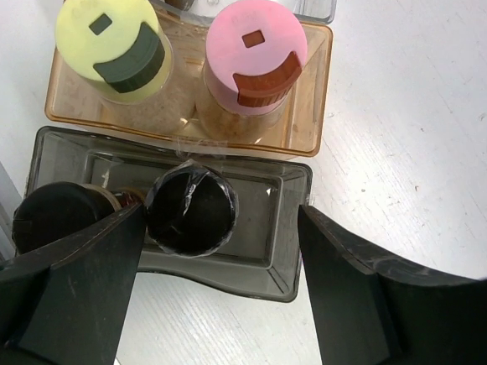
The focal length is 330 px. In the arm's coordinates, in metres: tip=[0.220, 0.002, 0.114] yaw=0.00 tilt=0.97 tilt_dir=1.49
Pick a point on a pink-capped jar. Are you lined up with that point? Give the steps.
Pink-capped jar: at (255, 50)
Spot straight below the gripper: (219, 212)
Offset right in the picture ≈ 0.015 m
Offset up in the picture ≈ 0.072 m
Picture right, in the arm's axes = (cos(yaw), sin(yaw)) = (cos(0.00), sin(0.00)) = (1.000, 0.000)
Picture up, in the arm's axes = (-sin(yaw), cos(yaw)) = (0.000, 1.000)
Move = offset right × picture right + offset up × picture up = 0.015 × (1.000, 0.000) + 0.072 × (0.000, 1.000) = (0.015, 0.072) m
New position = tip + move = (0.220, 0.002) + (0.015, 0.072) = (0.235, 0.074) m
Length of the move = √(0.015² + 0.072²) = 0.074 m
Lined up (within 0.02 m)? 0.074 ≥ 0.02, so no
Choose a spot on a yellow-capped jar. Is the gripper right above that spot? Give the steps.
Yellow-capped jar: at (113, 41)
Spot straight below the gripper: (219, 212)
Offset right in the picture ≈ -0.047 m
Offset up in the picture ≈ 0.075 m
Picture right, in the arm's axes = (cos(yaw), sin(yaw)) = (cos(0.00), sin(0.00)) = (1.000, 0.000)
Picture up, in the arm's axes = (-sin(yaw), cos(yaw)) = (0.000, 1.000)
Move = offset right × picture right + offset up × picture up = -0.047 × (1.000, 0.000) + 0.075 × (0.000, 1.000) = (-0.047, 0.075) m
New position = tip + move = (0.220, 0.002) + (-0.047, 0.075) = (0.173, 0.077) m
Length of the move = √((-0.047)² + 0.075²) = 0.089 m
Lined up (within 0.02 m)? 0.089 ≥ 0.02, so no
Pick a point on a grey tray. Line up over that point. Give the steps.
Grey tray: at (280, 239)
Spot straight below the gripper: (219, 212)
Offset right in the picture ≈ 0.049 m
Offset up in the picture ≈ -0.022 m
Picture right, in the arm's axes = (cos(yaw), sin(yaw)) = (cos(0.00), sin(0.00)) = (1.000, 0.000)
Picture up, in the arm's axes = (-sin(yaw), cos(yaw)) = (0.000, 1.000)
Move = offset right × picture right + offset up × picture up = 0.049 × (1.000, 0.000) + (-0.022) × (0.000, 1.000) = (0.049, -0.022) m
New position = tip + move = (0.220, 0.002) + (0.049, -0.022) = (0.269, -0.020) m
Length of the move = √(0.049² + (-0.022)²) = 0.054 m
Lined up before the move (within 0.02 m)? 0.054 ≥ 0.02, so no
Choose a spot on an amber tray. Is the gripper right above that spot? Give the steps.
Amber tray: at (313, 96)
Spot straight below the gripper: (219, 212)
Offset right in the picture ≈ 0.058 m
Offset up in the picture ≈ 0.067 m
Picture right, in the arm's axes = (cos(yaw), sin(yaw)) = (cos(0.00), sin(0.00)) = (1.000, 0.000)
Picture up, in the arm's axes = (-sin(yaw), cos(yaw)) = (0.000, 1.000)
Move = offset right × picture right + offset up × picture up = 0.058 × (1.000, 0.000) + 0.067 × (0.000, 1.000) = (0.058, 0.067) m
New position = tip + move = (0.220, 0.002) + (0.058, 0.067) = (0.278, 0.069) m
Length of the move = √(0.058² + 0.067²) = 0.089 m
Lined up (within 0.02 m)? 0.089 ≥ 0.02, so no
